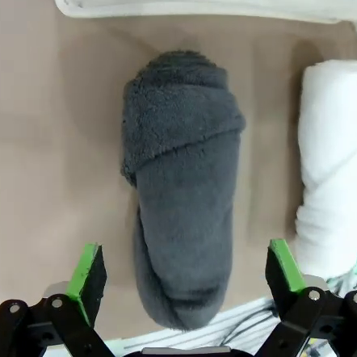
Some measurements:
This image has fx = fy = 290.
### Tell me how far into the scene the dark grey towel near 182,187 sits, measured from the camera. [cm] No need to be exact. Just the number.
18

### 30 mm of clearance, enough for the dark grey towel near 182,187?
No

